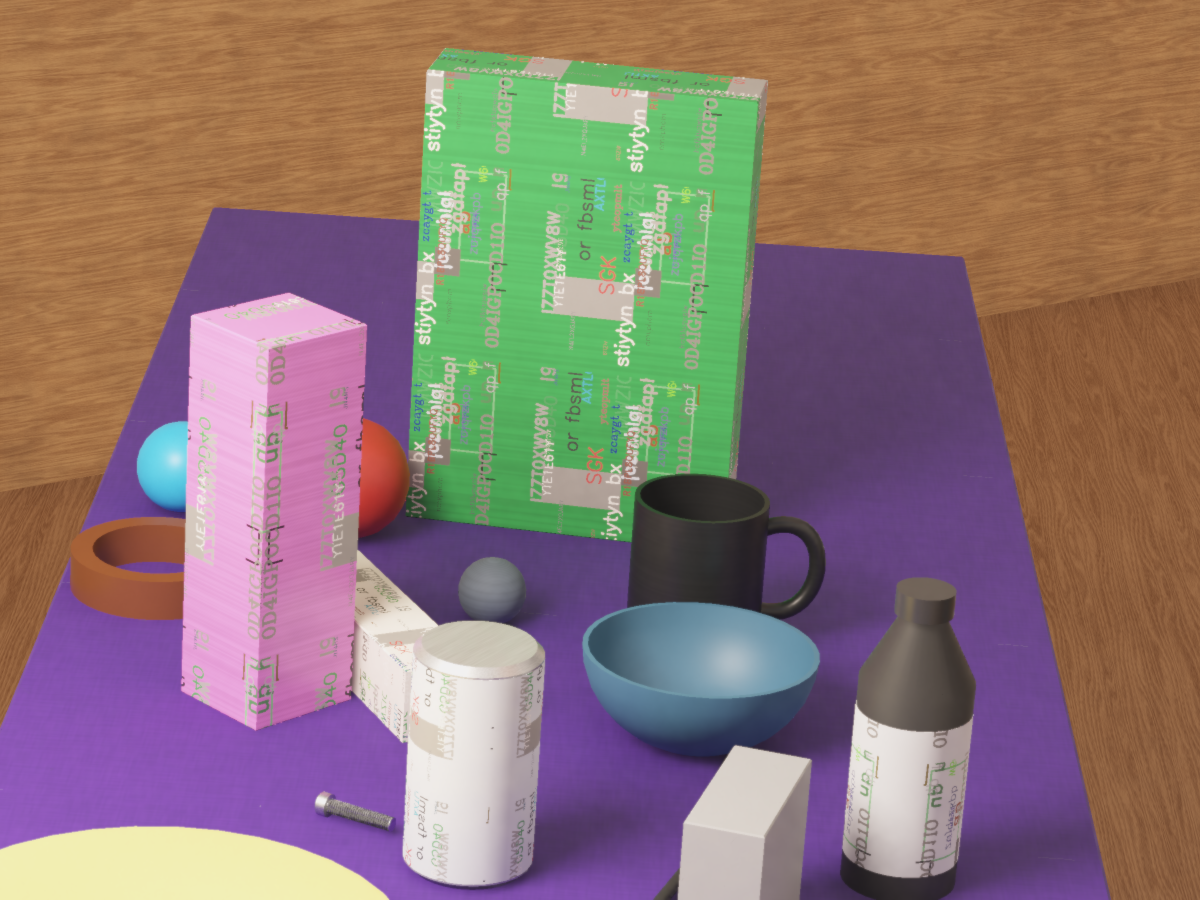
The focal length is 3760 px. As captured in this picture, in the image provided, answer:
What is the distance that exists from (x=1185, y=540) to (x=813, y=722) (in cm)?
271.8

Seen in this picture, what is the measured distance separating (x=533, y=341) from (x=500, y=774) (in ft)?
1.620

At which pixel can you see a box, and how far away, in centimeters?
[272,508], 200.4 centimeters

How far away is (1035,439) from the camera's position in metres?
5.064

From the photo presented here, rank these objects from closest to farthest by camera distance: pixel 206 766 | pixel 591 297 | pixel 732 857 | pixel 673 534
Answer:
pixel 732 857, pixel 206 766, pixel 673 534, pixel 591 297

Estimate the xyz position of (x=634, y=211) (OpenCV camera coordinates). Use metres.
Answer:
(0.021, -0.144, 2.263)

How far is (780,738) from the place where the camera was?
207.9cm

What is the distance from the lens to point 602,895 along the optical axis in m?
1.890

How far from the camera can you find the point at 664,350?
90.17 inches

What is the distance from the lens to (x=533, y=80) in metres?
2.246

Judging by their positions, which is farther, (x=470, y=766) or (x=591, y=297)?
(x=591, y=297)

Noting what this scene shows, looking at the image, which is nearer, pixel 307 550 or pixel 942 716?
pixel 942 716

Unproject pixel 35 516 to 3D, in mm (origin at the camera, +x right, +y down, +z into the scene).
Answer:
(-688, 81, 4582)

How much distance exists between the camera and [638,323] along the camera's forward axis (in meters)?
2.287

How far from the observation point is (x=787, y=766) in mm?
1856

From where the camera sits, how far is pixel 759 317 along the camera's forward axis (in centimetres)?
277.0

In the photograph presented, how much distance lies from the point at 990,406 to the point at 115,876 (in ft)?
3.126

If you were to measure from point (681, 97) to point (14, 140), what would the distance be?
239.3 cm
